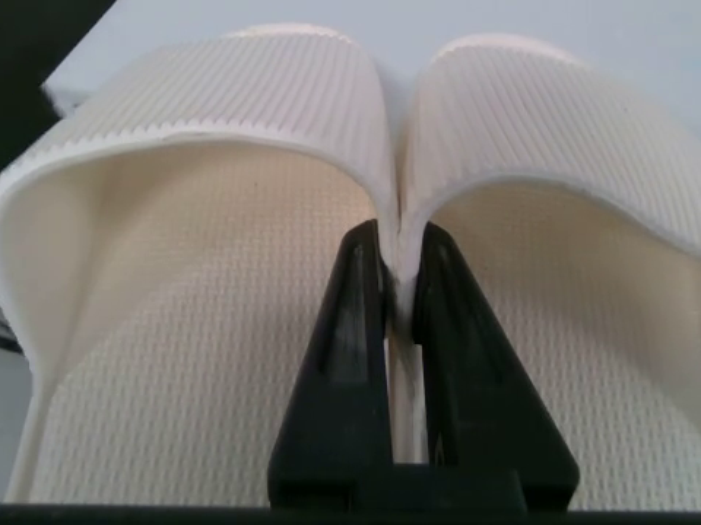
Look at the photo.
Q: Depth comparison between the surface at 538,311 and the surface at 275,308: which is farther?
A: surface at 275,308
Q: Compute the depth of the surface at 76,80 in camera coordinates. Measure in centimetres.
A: 30.7
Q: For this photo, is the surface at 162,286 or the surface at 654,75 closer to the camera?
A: surface at 162,286
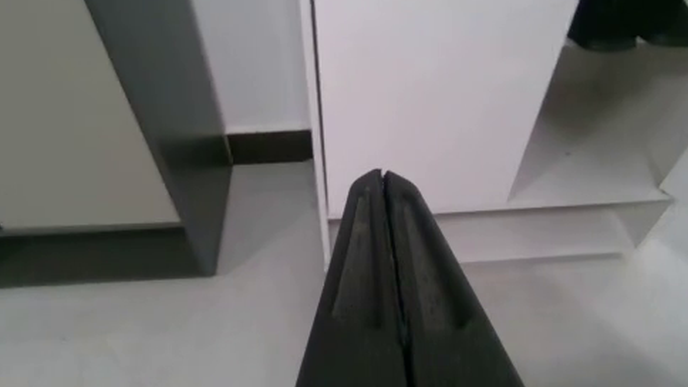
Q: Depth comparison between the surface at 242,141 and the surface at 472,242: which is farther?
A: surface at 242,141
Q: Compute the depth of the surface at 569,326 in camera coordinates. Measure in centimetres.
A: 71.7
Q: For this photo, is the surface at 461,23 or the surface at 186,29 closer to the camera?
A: surface at 461,23
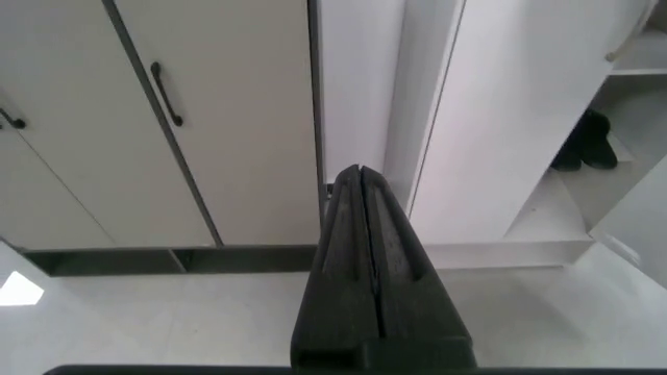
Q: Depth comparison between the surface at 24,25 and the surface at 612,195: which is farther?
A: surface at 612,195
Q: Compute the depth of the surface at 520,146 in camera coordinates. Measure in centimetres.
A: 63.9
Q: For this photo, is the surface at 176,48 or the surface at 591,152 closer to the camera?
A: surface at 176,48
